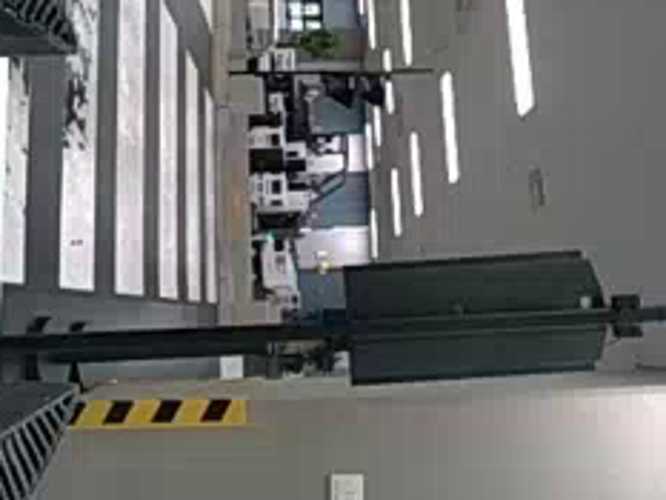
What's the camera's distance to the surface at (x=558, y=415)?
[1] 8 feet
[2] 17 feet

1

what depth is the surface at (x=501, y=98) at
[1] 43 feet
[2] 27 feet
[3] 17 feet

3

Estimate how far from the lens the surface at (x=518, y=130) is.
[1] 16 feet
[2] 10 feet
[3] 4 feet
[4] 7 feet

1

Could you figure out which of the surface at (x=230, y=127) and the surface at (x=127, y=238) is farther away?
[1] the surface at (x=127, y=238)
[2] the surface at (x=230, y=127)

2

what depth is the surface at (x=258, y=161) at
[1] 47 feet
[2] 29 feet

2

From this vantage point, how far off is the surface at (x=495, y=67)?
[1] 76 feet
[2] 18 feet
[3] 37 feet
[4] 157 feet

2

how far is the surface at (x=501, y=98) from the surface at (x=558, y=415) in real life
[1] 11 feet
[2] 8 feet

1

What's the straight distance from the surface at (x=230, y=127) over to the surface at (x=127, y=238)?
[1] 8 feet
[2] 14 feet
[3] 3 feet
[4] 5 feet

2

